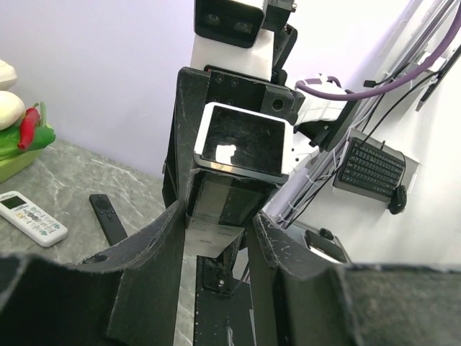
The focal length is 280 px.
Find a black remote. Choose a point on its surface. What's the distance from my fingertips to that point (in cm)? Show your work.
Where the fingertips would meet: pixel (218, 208), depth ≈ 14.9 cm
Black remote: pixel (109, 217), depth ≈ 57.8 cm
Ahead = object depth - fingertip depth = 57.8 - 14.9 = 42.9 cm
Right of the fingertips ≈ -24.0 cm
Down from the fingertips ≈ 7.0 cm
Total distance = √(ahead² + right² + down²) = √(42.9² + (-24.0)² + 7.0²) = 49.7 cm
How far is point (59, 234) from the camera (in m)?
0.47
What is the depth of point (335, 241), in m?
1.05
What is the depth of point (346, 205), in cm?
104.8
